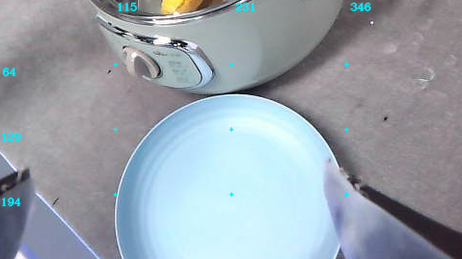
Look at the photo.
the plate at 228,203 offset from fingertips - right by 4 centimetres, down by 16 centimetres and forward by 21 centimetres
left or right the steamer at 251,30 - right
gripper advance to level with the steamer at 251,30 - 23 centimetres
